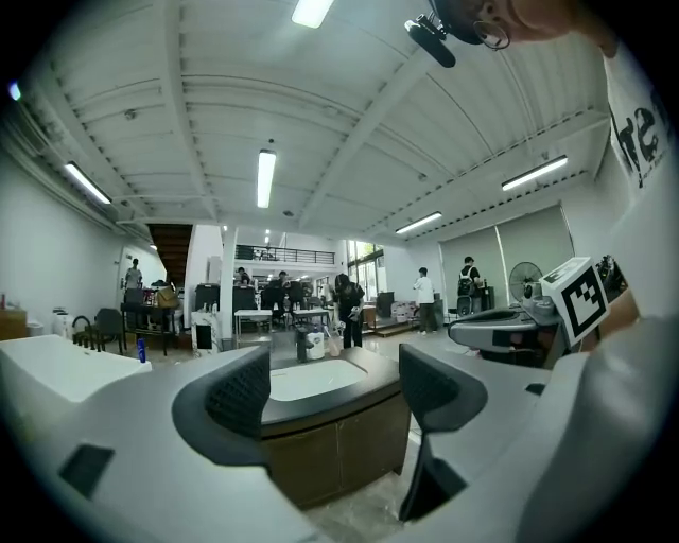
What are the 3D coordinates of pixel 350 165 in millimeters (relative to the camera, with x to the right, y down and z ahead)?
(189, -1599, 2241)

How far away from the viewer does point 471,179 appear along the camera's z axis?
2.13m

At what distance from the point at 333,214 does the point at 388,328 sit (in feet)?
11.36

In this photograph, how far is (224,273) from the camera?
10.121 ft

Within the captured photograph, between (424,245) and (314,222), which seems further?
(424,245)

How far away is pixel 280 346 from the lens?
3.40 meters

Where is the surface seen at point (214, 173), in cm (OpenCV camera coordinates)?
(-201.4, -156.2, 200.9)

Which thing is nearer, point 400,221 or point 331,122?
point 331,122

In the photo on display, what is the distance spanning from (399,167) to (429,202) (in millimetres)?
1317

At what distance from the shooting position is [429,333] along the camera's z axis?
3.91m

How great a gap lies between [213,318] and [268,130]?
10.253 ft

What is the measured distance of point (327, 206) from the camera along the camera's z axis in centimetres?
341.2

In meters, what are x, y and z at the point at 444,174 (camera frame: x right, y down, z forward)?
(1.842, -1.654, 2.276)

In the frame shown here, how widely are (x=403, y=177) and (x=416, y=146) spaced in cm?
69.0

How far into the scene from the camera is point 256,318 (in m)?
3.08

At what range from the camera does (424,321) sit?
13.164 ft

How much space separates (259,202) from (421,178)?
9.319 ft

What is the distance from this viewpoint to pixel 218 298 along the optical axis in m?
3.12

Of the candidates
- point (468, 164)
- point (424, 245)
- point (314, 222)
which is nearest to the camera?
point (468, 164)

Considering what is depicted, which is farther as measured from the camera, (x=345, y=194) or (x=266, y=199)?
(x=345, y=194)

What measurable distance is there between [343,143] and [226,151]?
1.62 m

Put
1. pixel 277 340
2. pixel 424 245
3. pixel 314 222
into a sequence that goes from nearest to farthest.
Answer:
1. pixel 277 340
2. pixel 314 222
3. pixel 424 245

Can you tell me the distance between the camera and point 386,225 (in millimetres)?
4122
